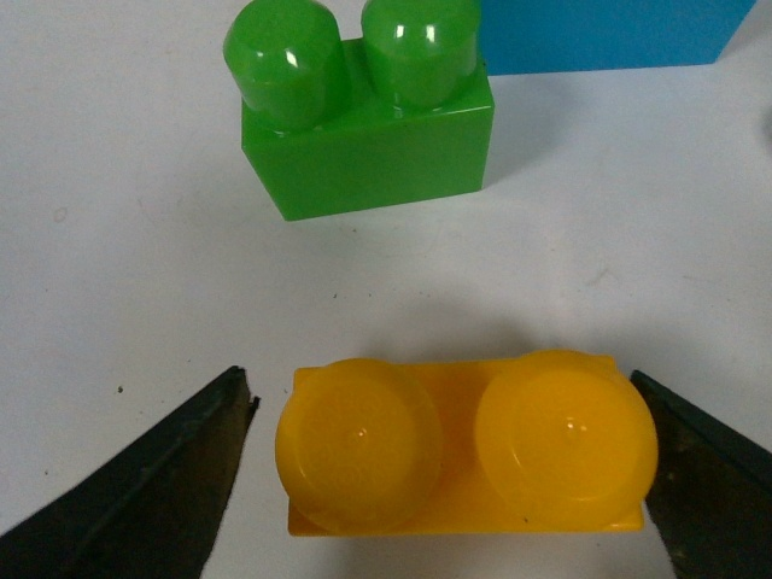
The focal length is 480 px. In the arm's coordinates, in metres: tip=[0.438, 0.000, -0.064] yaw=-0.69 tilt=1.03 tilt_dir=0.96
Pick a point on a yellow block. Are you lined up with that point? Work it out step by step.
Yellow block: at (465, 446)
Spot straight below the gripper: (432, 384)
Gap right in the image ≈ 0.005 m
Gap up in the image ≈ -0.015 m
Image right, in the arm's axes = (cos(yaw), sin(yaw)) = (cos(-0.69), sin(-0.69)) = (0.771, -0.637)
Image up, in the arm's axes = (-sin(yaw), cos(yaw)) = (0.637, 0.771)
Move = gap right × image right + gap up × image up = 0.005 × (0.771, -0.637) + (-0.015) × (0.637, 0.771) = (-0.006, -0.015) m
New position = tip + move = (0.438, 0.000) + (-0.006, -0.015) = (0.432, -0.015) m
Length of the move = √((-0.006)² + (-0.015)²) = 0.016 m
Lined up (within 0.02 m)? 0.016 < 0.02, so yes
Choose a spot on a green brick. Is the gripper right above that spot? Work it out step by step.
Green brick: at (366, 116)
Spot straight below the gripper: (432, 384)
Gap right in the image ≈ -0.013 m
Gap up in the image ≈ 0.059 m
Image right, in the arm's axes = (cos(yaw), sin(yaw)) = (cos(-0.69), sin(-0.69)) = (0.771, -0.637)
Image up, in the arm's axes = (-sin(yaw), cos(yaw)) = (0.637, 0.771)
Move = gap right × image right + gap up × image up = -0.013 × (0.771, -0.637) + 0.059 × (0.637, 0.771) = (0.028, 0.054) m
New position = tip + move = (0.438, 0.000) + (0.028, 0.054) = (0.466, 0.054) m
Length of the move = √(0.028² + 0.054²) = 0.061 m
Lined up (within 0.02 m)? 0.061 ≥ 0.02, so no
